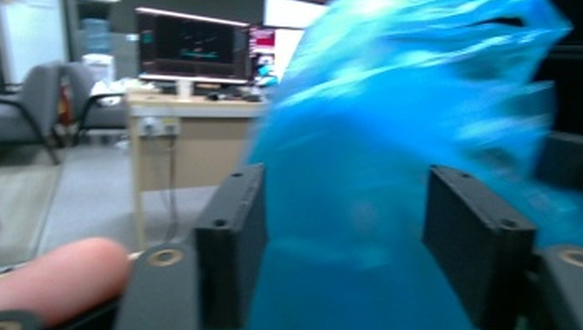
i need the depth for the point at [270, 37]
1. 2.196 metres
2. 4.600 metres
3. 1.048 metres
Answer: 1
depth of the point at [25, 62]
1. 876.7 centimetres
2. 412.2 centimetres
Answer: 2
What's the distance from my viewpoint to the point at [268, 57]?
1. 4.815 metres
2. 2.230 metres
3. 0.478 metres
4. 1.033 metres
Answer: 2
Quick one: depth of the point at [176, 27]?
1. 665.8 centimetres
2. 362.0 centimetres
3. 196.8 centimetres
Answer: 3
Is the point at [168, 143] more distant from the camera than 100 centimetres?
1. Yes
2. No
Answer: 1
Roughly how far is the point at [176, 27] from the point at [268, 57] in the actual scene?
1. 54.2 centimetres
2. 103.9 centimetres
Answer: 1
